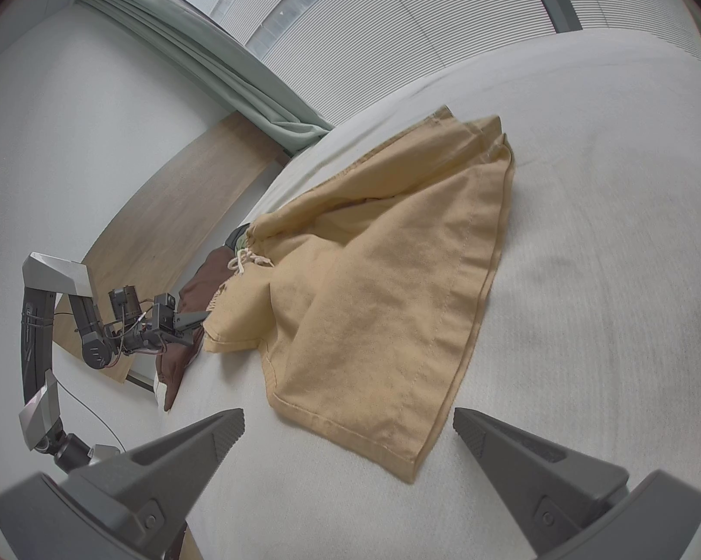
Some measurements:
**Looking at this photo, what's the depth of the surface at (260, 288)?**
~9.0 in

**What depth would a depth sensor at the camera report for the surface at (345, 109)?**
~41.0 in

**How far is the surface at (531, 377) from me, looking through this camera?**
~3.1 in

